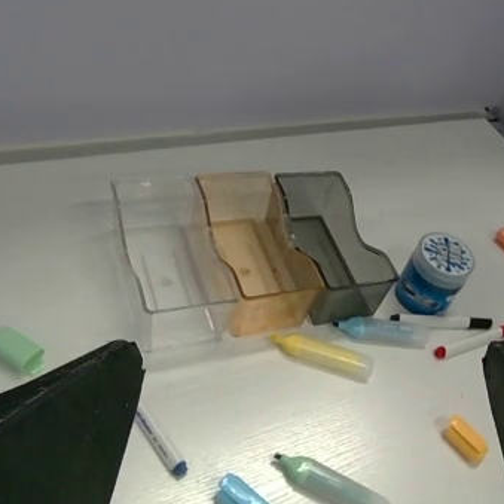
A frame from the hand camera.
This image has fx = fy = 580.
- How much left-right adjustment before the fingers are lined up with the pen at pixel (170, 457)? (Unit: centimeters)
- left 12 centimeters
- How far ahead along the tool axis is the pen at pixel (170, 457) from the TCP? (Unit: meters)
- 0.10 meters
